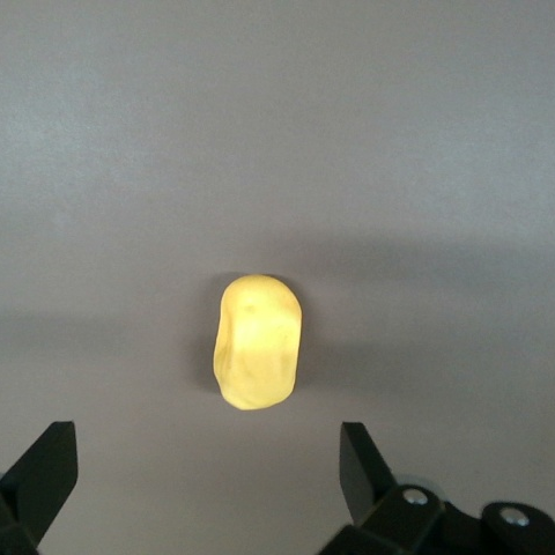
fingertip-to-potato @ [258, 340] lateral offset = Right by 2.4 cm
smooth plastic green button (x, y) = Not in this picture
